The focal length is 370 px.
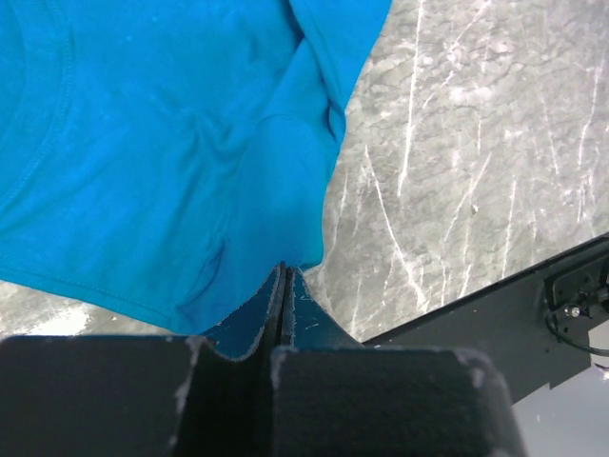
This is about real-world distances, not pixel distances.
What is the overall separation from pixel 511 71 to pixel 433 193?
14.4 centimetres

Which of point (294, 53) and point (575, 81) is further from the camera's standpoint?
point (575, 81)

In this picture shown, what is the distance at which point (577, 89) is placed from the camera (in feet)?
1.231

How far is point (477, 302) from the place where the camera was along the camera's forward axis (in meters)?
0.335

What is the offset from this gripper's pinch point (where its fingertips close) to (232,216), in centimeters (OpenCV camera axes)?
(-4.1, -2.7, 9.9)

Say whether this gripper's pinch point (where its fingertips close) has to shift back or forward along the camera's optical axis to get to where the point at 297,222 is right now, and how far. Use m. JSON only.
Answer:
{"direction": "forward", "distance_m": 0.097}

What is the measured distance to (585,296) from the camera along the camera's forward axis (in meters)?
0.378

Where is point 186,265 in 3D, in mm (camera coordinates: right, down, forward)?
(-75, 22, 240)

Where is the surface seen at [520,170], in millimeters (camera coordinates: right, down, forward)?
(206, -57, 350)

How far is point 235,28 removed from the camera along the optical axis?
244 mm

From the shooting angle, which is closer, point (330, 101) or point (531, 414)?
point (330, 101)

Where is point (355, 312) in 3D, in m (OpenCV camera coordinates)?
(0.041, 0.064, 0.291)

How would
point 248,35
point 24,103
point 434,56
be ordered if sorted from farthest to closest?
point 434,56, point 248,35, point 24,103

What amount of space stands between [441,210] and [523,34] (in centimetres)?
19.0

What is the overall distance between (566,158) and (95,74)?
0.420 meters

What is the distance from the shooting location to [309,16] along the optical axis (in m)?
0.257

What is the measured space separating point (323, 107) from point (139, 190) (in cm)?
13.6

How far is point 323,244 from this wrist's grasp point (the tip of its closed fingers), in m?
0.114

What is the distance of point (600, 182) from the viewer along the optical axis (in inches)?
15.57

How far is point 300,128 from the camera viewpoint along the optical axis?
9.92 inches

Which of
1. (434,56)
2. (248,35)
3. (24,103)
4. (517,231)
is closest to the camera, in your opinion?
(24,103)

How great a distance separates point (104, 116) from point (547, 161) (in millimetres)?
387

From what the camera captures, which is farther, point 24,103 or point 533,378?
point 533,378

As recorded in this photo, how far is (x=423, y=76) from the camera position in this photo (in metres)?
0.304

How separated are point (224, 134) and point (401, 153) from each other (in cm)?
14.1

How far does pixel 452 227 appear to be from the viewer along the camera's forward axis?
12.68 inches

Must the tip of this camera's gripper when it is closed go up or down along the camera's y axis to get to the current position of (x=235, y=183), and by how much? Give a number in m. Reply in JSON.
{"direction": "up", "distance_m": 0.049}
